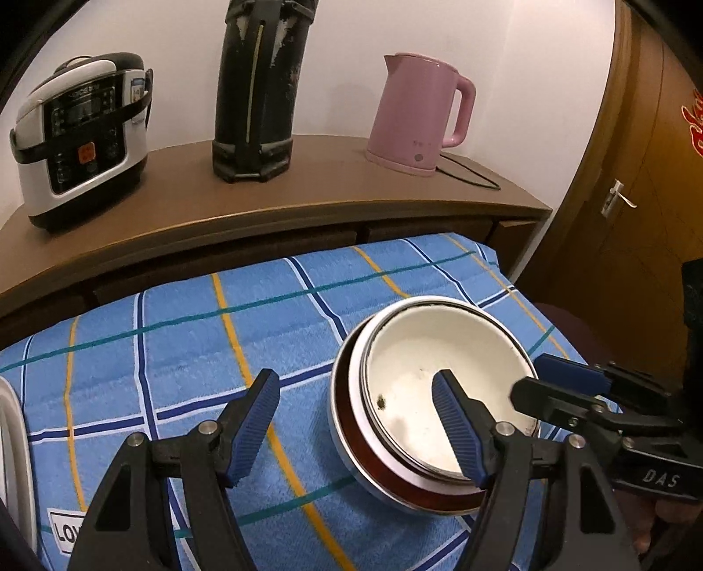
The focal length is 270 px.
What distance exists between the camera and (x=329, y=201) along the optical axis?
281 millimetres

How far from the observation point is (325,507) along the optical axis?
12.1 centimetres

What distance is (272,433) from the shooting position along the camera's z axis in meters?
0.147

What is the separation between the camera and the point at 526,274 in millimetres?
770

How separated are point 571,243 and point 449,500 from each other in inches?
36.22

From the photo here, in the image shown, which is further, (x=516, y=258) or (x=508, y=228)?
(x=516, y=258)

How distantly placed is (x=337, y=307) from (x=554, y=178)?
2.658ft

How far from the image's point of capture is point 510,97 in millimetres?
584

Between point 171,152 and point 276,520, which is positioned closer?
point 276,520

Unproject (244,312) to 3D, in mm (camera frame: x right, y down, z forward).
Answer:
(-88, 9, 206)

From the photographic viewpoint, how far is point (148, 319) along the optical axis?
0.177m

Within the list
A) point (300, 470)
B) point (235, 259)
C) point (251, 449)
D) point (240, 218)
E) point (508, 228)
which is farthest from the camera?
point (508, 228)

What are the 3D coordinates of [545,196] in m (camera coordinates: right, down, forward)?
(0.595, -0.326, 0.635)

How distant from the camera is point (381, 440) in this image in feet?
0.330

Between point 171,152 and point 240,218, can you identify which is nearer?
point 240,218

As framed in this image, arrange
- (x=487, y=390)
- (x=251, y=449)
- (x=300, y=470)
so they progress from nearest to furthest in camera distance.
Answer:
1. (x=251, y=449)
2. (x=300, y=470)
3. (x=487, y=390)

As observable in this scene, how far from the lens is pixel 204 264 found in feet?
0.801

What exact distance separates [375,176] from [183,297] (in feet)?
1.029

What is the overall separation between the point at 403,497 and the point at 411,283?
0.217m

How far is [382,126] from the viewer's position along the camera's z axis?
39.9 cm

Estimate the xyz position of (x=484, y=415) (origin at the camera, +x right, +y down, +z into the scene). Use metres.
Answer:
(0.045, 0.039, 0.079)

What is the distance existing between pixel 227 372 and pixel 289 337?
54mm
